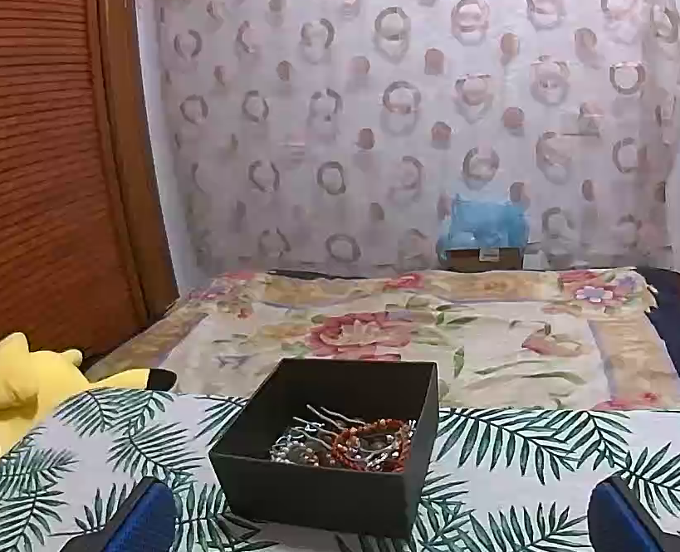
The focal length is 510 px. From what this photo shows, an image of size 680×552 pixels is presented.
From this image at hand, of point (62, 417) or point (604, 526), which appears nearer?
point (604, 526)

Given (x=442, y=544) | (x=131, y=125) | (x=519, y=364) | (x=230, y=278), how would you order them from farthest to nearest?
(x=131, y=125) → (x=230, y=278) → (x=519, y=364) → (x=442, y=544)

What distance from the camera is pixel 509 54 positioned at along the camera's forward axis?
74.31 inches

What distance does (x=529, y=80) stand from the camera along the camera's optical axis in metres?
1.899

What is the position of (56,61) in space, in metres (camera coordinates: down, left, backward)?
(-0.592, 0.756, -1.129)

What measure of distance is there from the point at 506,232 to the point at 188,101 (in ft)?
5.175

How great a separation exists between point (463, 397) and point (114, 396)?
2.095ft

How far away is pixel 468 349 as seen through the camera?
3.618ft

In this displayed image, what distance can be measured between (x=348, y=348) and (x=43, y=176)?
88.7cm

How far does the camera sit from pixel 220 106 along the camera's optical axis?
225.4 cm

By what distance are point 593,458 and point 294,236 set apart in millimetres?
2108

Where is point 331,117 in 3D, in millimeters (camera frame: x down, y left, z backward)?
(-690, 43, -2153)

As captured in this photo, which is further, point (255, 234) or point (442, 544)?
point (255, 234)

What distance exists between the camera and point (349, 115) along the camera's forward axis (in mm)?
2132

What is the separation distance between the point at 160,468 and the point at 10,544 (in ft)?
0.492

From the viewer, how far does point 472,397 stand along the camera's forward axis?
3.006ft

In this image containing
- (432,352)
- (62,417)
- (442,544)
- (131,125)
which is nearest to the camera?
(442,544)

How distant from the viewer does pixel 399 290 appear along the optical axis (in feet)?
4.843

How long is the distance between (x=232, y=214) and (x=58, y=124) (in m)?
1.274

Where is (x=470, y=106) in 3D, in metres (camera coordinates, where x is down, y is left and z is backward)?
(-0.717, -0.526, -2.006)

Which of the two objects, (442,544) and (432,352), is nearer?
(442,544)

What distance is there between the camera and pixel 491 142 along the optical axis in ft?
6.661

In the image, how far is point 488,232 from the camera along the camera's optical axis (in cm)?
204.9
